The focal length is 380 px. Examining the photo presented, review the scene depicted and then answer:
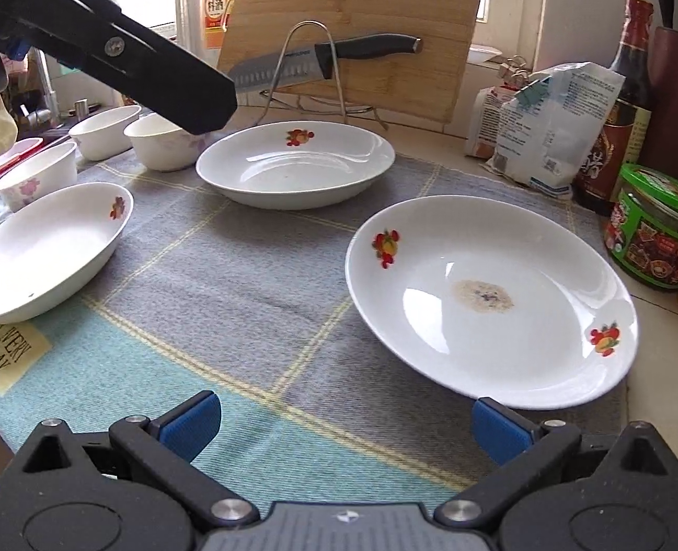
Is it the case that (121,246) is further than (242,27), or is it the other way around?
(242,27)

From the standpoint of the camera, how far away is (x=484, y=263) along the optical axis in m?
0.266

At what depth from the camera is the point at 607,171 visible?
316mm

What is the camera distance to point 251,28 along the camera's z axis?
1.502 ft

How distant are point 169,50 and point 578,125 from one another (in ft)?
1.203

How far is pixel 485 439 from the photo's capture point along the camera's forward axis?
10.9cm

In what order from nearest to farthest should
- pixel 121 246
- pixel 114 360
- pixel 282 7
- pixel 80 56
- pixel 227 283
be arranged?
pixel 80 56 → pixel 114 360 → pixel 227 283 → pixel 121 246 → pixel 282 7

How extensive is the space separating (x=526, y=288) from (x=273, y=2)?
1.580 feet

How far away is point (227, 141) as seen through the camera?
1.233 ft

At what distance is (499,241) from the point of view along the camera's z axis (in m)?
0.269

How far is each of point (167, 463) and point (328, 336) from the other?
152 millimetres

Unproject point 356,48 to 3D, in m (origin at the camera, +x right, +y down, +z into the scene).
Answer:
(0.018, -0.253, 0.380)

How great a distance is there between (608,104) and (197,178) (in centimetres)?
41.5

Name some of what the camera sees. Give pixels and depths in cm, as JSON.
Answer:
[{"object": "stained plate", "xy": [492, 298], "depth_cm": 23.7}, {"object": "clean plate", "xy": [295, 162], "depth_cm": 38.5}, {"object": "bamboo cutting board", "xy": [360, 16], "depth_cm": 38.7}, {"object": "knife", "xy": [329, 60], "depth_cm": 41.0}, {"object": "grey-blue checked cloth", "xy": [236, 304], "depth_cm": 23.3}]

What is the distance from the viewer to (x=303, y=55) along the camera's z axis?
422mm

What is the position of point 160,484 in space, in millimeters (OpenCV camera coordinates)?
(-34, 38, 60)

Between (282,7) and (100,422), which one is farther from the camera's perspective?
(282,7)

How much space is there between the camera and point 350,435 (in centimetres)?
16.8
